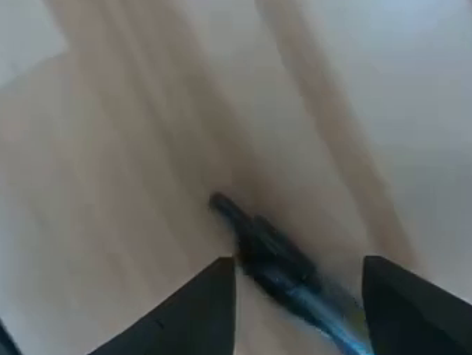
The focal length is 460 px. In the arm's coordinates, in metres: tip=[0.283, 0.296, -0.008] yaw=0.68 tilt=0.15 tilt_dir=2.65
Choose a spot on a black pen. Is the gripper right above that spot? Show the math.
Black pen: at (281, 271)
Going straight down, the gripper lands at: (299, 266)
Error right in the image ≈ -0.004 m
Error up in the image ≈ -0.002 m
Image right, in the arm's axes = (cos(yaw), sin(yaw)) = (cos(0.68), sin(0.68)) = (0.778, 0.629)
Image up, in the arm's axes = (-sin(yaw), cos(yaw)) = (-0.629, 0.778)
Move = error right · image right + error up · image up = -0.004 · (0.778, 0.629) + (-0.002) · (-0.629, 0.778) = (-0.002, -0.004) m
Target = tip + move = (0.283, 0.296) + (-0.002, -0.004) = (0.281, 0.292) m
Length of the move = √((-0.002)² + (-0.004)²) = 0.004 m
Lined up (within 0.02 m)? 0.004 < 0.02, so yes
